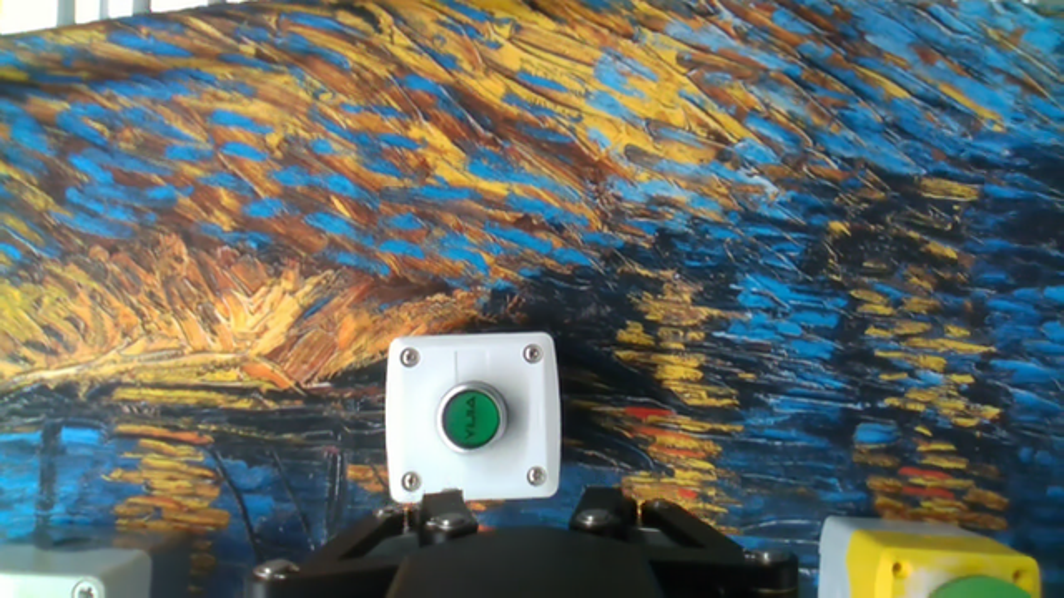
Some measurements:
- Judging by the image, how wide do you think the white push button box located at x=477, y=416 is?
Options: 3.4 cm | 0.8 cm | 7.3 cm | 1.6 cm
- 7.3 cm
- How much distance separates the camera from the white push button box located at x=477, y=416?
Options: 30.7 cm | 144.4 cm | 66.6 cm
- 30.7 cm
